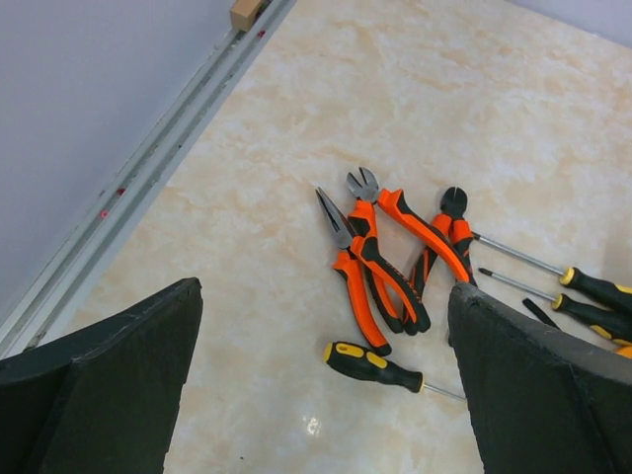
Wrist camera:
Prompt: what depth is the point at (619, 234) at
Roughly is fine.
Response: About 430 mm

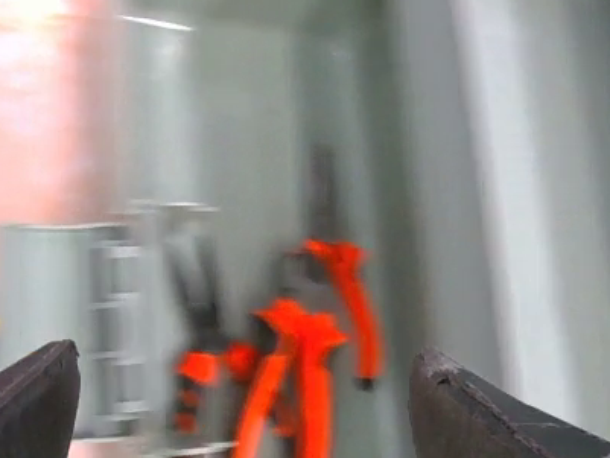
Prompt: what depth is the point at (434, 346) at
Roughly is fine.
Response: About 315 mm

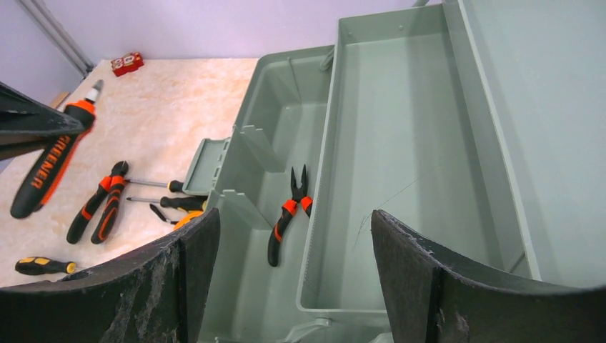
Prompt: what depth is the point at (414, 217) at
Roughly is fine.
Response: About 270 mm

